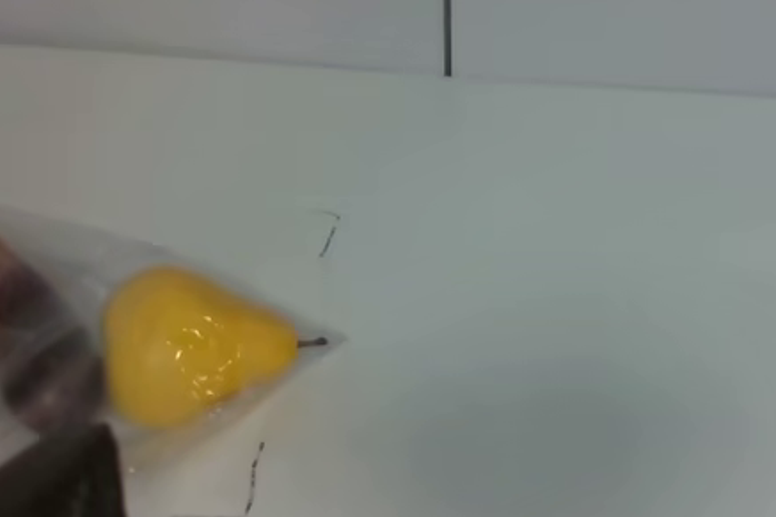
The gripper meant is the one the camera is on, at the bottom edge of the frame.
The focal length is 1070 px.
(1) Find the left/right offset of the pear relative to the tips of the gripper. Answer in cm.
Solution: 14.7 centimetres left
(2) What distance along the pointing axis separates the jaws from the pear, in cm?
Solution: 35.3 centimetres
